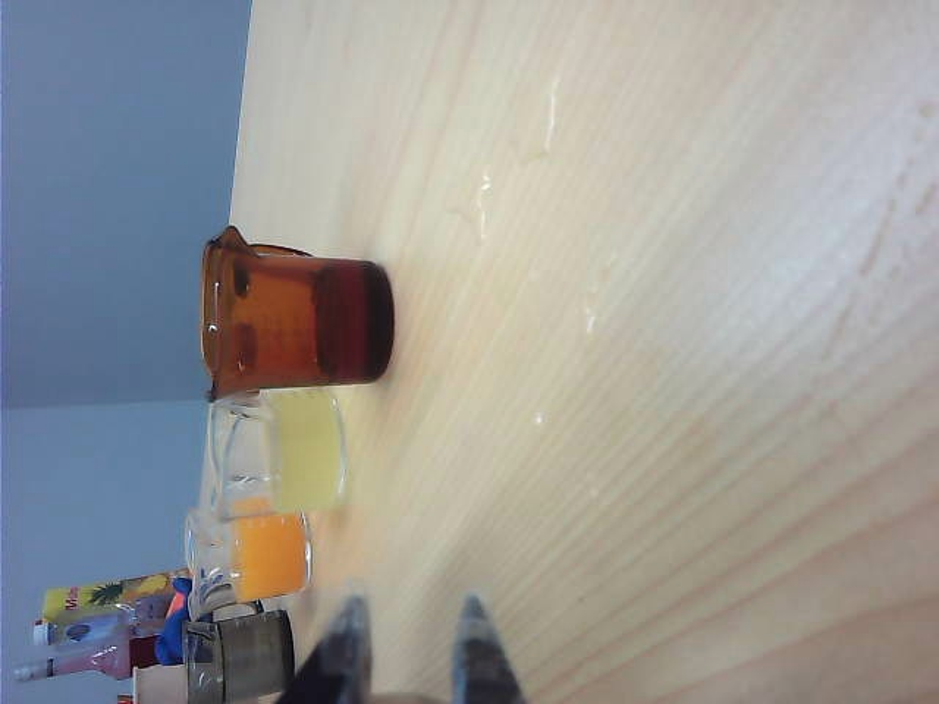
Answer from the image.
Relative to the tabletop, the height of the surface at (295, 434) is 21 millimeters.
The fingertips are 52 millimeters off the tabletop.
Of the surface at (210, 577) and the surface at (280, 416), the surface at (280, 416) is lower.
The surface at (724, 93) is 0 millimeters above the tabletop.
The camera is 87 millimeters above the tabletop.
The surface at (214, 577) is 47 millimeters above the tabletop.
